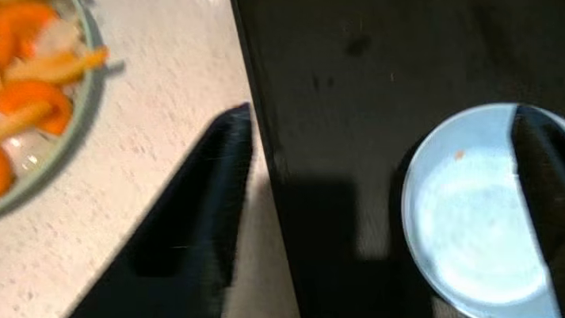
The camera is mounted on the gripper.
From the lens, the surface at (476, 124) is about 286 millimetres away.
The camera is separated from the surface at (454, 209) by 303 millimetres.
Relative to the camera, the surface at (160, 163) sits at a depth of 335 millimetres.
